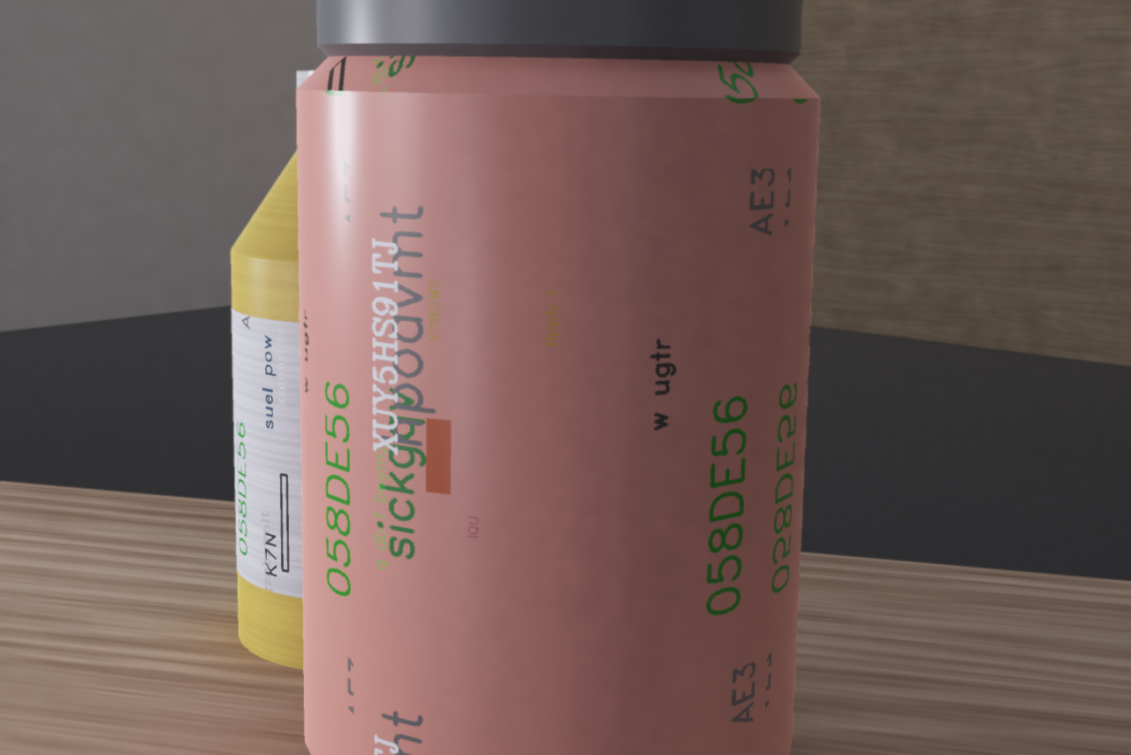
The depth of the spot at (x=593, y=442) is 9.3 inches.
The estimated depth of the spot at (x=1092, y=227) from the camera is 121.6 inches.
In this image, the depth of the spot at (x=738, y=39) is roughly 9.4 inches.
In the real scene, the spot at (x=272, y=247) and the spot at (x=656, y=641) are separated by 4.8 inches, point to point.
